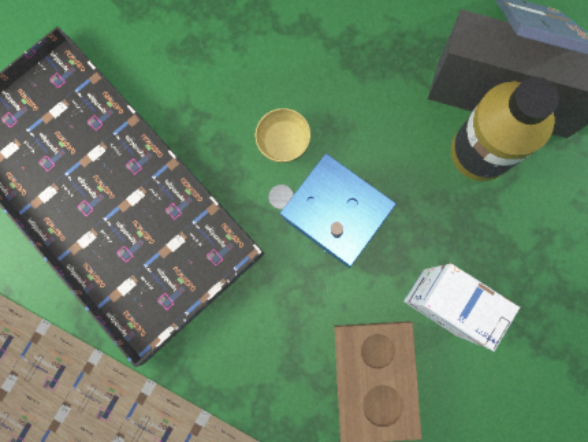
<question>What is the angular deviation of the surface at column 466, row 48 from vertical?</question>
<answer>90°</answer>
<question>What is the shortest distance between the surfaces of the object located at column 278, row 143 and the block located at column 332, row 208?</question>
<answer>23 millimetres</answer>
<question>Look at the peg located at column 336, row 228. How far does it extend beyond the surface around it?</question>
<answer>27 millimetres</answer>
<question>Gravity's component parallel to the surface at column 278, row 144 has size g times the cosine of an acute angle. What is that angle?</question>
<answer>90°</answer>
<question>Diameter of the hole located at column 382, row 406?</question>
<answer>34 millimetres</answer>
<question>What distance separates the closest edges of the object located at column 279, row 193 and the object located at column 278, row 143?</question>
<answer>20 millimetres</answer>
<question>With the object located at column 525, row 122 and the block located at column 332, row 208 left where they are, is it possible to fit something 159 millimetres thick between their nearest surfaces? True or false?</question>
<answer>false</answer>
